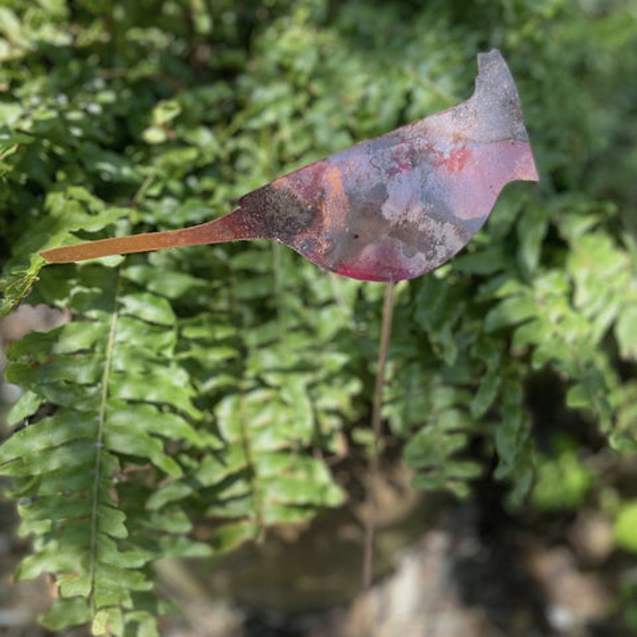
### Which is nearer to the camera, would you say: the thin metal rod at <376, 443> or the garden stake at <376, 210>?
The garden stake is the nearer one.

### Does the garden stake at <376, 210> measure wider than 0.3 meters across?
no

